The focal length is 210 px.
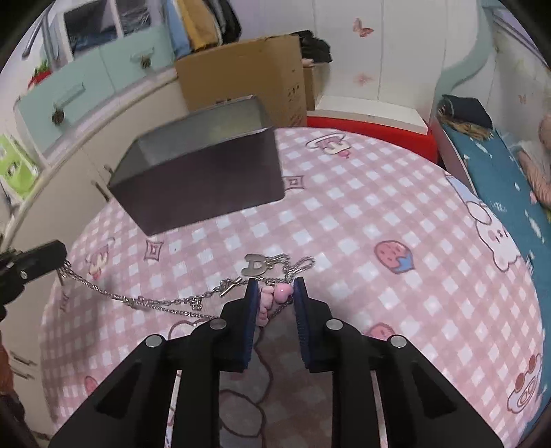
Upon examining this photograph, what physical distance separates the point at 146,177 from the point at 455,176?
1115 millimetres

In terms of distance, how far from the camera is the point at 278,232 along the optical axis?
163mm

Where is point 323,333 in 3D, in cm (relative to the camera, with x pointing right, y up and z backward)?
(1.9, -4.1, -7.7)

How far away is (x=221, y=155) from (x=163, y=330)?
13.2 cm

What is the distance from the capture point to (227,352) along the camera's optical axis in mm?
67

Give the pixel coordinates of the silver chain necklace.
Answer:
(165, 302)

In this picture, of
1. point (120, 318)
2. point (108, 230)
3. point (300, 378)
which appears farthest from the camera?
point (108, 230)

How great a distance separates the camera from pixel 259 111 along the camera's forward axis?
0.191 m

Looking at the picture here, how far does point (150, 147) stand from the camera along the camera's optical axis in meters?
0.197

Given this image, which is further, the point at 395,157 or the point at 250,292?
the point at 395,157

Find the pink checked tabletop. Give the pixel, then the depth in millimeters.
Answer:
(344, 213), 166 millimeters

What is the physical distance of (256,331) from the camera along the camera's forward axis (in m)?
0.121

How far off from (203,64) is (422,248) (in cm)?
86.2

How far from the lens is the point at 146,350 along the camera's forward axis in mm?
57

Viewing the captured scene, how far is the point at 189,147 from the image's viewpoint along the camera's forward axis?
21.4cm

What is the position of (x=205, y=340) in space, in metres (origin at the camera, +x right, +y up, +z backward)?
(-0.026, -0.040, -0.068)

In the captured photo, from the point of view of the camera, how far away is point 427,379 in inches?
1.70

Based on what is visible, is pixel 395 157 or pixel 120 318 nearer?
pixel 120 318

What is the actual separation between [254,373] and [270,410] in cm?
2.6
